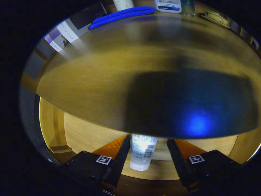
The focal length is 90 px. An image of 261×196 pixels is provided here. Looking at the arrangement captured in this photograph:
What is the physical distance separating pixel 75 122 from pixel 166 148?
0.245m

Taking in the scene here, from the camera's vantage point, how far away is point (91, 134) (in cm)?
19.1

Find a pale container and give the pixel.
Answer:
[122, 3]

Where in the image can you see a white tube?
(142, 152)

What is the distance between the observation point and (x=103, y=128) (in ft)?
0.602

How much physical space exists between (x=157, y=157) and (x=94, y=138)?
0.503ft

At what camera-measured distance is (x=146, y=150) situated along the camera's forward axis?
0.369 ft

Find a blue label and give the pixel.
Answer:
[168,6]

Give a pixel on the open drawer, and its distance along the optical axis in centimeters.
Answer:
[88,133], 19.4 centimeters

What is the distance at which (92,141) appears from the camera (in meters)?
0.186

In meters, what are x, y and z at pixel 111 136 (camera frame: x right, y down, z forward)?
(-0.044, 0.093, 0.173)

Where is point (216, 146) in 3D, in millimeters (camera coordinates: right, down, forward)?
(179, 122, 92)

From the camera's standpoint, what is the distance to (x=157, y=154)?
0.443ft

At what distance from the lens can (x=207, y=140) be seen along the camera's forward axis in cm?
10.8

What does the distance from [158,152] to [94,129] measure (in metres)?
0.153

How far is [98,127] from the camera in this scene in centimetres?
18.8

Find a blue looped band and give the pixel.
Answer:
(121, 14)

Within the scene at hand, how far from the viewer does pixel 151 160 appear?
0.442 ft
